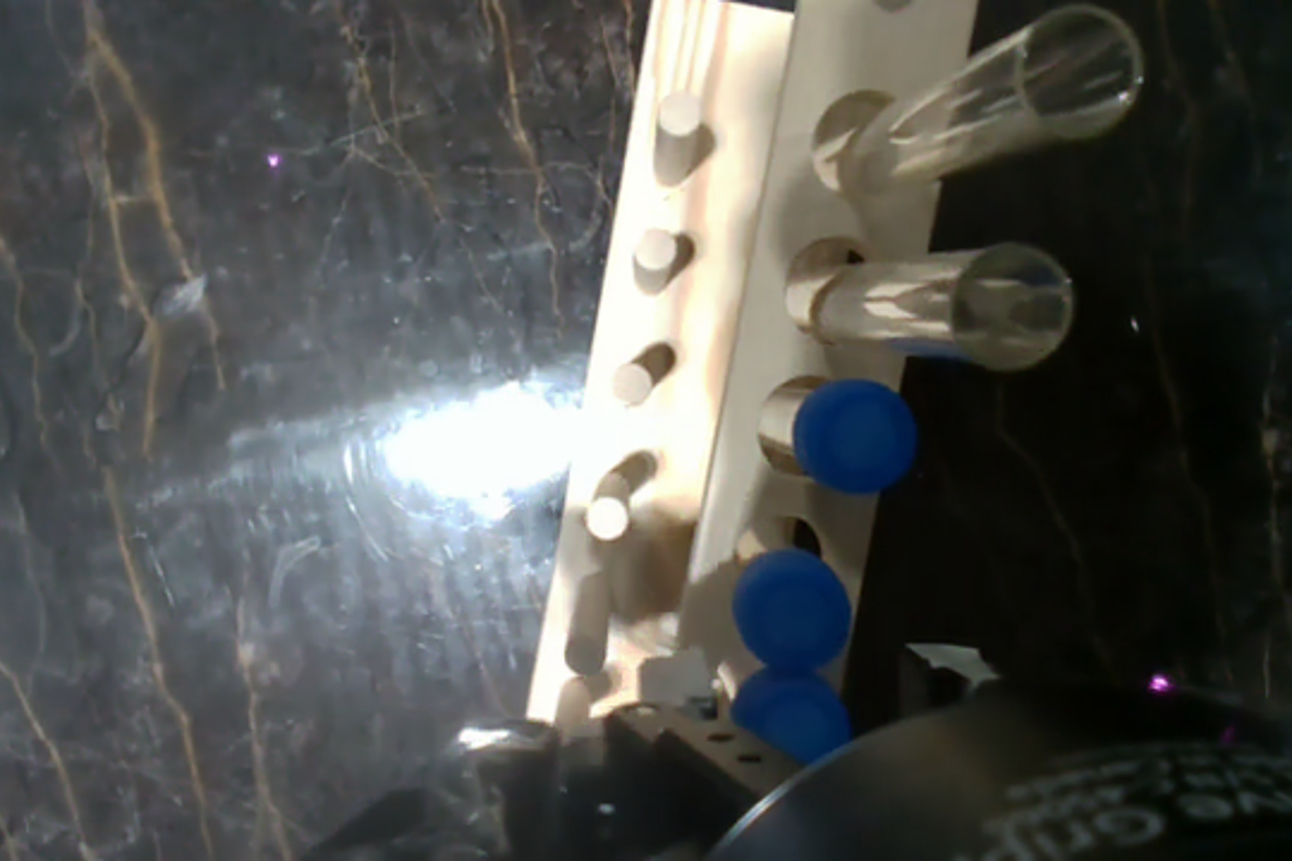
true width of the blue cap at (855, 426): 2.1 centimetres.
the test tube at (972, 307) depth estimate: 14.4 centimetres.
